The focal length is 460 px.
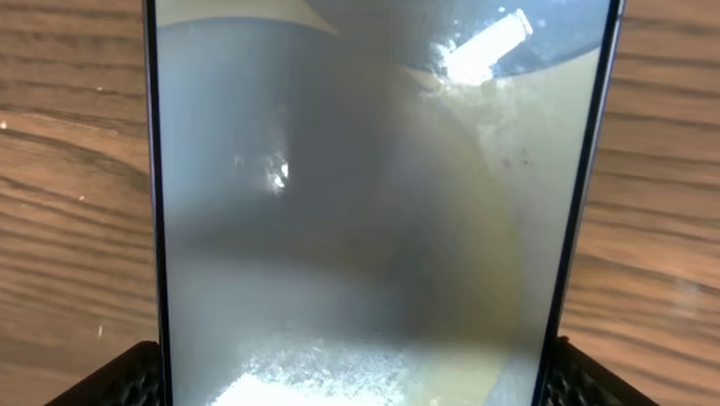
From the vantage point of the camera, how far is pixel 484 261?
8.2cm

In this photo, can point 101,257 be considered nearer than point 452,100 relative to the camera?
No

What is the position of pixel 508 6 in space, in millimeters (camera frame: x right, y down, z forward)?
(23, -30, 72)

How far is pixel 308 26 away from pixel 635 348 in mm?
133

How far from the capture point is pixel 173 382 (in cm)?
9.0

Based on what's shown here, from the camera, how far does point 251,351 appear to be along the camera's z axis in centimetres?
8.7

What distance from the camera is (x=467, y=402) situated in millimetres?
90

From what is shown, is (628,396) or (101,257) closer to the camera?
(628,396)

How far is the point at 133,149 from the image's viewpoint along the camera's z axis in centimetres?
11.9

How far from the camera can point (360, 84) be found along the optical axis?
2.94 inches

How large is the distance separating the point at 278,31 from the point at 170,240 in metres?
0.041

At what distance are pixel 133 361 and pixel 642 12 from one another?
0.131 metres

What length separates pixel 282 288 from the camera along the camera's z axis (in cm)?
8.4

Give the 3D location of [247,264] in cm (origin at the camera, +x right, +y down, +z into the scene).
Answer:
(-2.1, 1.1, 8.3)

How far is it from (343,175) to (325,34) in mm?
23

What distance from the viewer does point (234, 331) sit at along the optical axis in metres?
0.086

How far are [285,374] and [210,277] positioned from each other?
0.024 metres

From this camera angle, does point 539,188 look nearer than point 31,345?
Yes

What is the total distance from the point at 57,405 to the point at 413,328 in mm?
59

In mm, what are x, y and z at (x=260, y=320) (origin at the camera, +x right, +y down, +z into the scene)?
(-19, 22, 86)

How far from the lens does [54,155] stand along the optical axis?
11.9 cm
